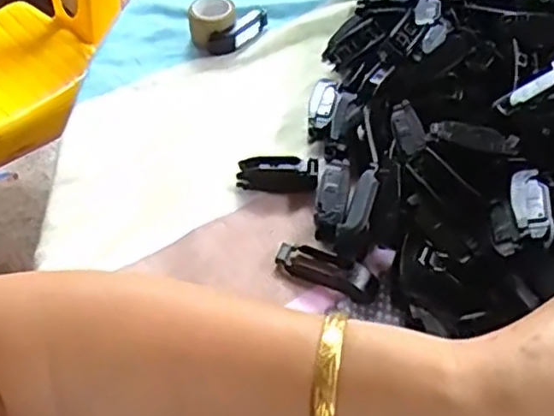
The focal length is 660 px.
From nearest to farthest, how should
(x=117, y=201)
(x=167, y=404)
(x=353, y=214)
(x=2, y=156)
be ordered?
(x=167, y=404) → (x=353, y=214) → (x=117, y=201) → (x=2, y=156)

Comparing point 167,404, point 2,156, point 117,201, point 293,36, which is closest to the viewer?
point 167,404

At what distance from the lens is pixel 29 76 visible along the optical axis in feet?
4.156

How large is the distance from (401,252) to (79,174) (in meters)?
0.204

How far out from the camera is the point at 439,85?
0.392m

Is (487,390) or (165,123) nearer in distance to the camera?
(487,390)

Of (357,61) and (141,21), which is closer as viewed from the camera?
(357,61)

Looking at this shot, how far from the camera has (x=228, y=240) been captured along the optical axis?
1.233 feet

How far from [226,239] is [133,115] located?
0.404 feet

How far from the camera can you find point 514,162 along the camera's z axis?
0.351 m

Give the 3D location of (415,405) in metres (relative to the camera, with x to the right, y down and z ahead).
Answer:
(0.047, 0.067, 0.228)

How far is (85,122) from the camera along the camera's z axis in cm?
44.1

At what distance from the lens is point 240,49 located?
0.494 meters

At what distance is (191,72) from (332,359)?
29.3cm

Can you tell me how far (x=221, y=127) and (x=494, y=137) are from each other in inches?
6.85

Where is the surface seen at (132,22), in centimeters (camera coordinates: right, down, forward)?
(-11.3, -14.6, 51.4)

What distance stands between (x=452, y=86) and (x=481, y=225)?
0.293 ft

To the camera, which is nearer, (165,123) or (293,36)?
(165,123)

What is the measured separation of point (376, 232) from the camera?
0.361m

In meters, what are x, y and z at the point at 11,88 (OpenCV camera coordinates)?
(-0.513, -0.230, 1.268)

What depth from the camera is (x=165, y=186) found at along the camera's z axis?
41.9cm

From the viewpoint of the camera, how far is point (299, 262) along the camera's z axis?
1.182 ft

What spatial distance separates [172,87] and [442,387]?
307 millimetres
